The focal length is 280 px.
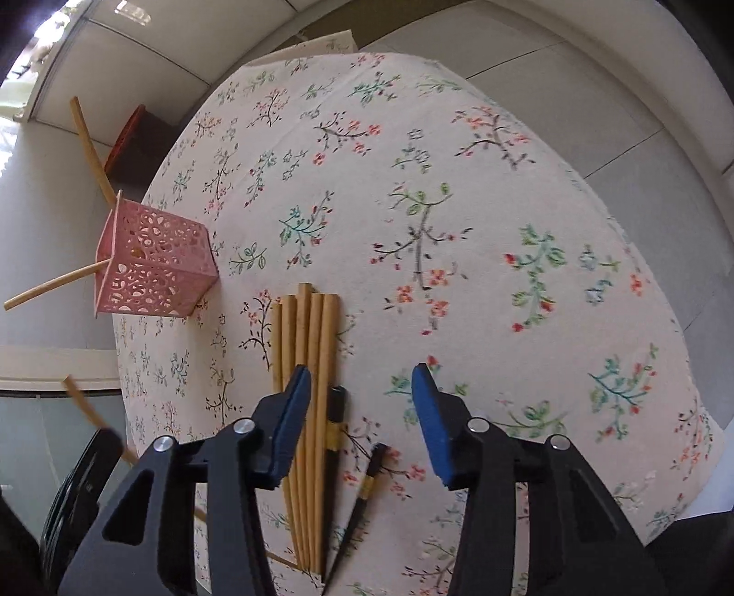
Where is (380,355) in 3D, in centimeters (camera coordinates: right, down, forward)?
(1.0, 2.9, 15.5)

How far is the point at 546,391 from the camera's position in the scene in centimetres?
11.5

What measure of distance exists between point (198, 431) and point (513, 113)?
0.645m

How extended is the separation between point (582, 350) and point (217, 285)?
0.872 ft

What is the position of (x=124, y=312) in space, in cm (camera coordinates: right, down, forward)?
(-20.4, 0.8, 17.9)

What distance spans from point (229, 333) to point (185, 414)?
12.4 cm

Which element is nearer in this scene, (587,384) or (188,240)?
(587,384)

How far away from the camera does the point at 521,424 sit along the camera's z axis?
0.119 meters

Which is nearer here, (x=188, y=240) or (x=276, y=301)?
(x=276, y=301)

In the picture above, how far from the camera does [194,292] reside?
0.220 metres

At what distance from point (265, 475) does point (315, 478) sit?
0.402 feet

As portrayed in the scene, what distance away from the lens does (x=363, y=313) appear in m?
0.162

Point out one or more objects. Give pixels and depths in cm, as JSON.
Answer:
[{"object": "holder", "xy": [152, 266], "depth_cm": 16.4}]

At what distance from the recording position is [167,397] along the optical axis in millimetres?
258

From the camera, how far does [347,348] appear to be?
16.4 cm

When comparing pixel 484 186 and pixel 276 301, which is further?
pixel 276 301

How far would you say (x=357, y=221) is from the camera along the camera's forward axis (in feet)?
0.551

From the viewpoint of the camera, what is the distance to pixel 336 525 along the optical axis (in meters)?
0.157
